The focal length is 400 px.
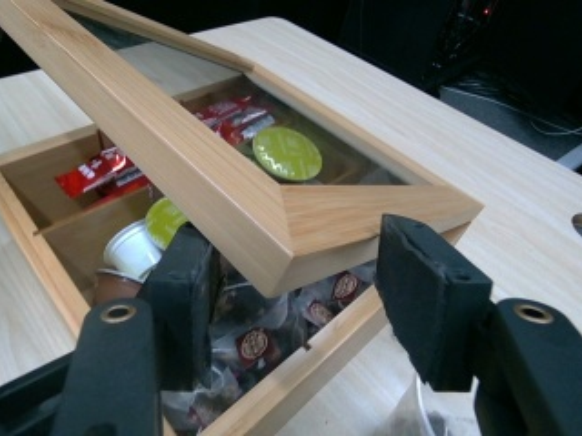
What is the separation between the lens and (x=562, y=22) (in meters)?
1.54

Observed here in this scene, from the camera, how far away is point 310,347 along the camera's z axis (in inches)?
7.33

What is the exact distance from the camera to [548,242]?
379 mm

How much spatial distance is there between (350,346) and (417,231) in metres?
0.15

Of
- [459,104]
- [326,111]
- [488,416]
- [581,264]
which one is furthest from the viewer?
[459,104]

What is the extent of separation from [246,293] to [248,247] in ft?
0.47

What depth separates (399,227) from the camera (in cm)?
9.0

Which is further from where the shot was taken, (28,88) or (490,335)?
(28,88)

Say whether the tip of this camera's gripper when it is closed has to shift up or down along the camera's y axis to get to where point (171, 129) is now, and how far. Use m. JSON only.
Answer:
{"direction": "up", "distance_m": 0.028}

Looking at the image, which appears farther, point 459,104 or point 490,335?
point 459,104

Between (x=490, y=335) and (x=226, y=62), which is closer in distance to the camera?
(x=490, y=335)

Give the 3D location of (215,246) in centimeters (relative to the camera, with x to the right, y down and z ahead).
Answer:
(-1.7, 0.6, 8.6)

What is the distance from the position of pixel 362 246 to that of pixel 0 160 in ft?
0.81

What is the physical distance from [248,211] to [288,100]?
0.26m

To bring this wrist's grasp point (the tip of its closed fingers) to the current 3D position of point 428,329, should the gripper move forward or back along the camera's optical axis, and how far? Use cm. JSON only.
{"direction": "back", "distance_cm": 3.8}

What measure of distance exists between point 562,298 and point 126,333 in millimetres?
372

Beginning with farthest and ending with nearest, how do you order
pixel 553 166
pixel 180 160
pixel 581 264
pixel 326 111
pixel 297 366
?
pixel 553 166, pixel 581 264, pixel 326 111, pixel 297 366, pixel 180 160

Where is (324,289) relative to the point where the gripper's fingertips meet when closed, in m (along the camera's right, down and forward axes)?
(0.019, 0.038, 0.134)

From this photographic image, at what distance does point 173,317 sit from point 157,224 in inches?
6.09

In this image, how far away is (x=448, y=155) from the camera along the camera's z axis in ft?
1.49

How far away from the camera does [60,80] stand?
0.13 metres

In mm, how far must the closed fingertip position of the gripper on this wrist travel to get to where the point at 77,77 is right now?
83

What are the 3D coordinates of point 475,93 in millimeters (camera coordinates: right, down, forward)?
(924, -627, 2043)

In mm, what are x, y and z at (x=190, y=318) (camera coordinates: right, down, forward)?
(-18, 18, 70)

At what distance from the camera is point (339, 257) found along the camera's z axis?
0.306ft

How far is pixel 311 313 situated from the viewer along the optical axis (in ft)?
0.77

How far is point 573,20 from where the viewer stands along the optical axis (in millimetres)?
1505
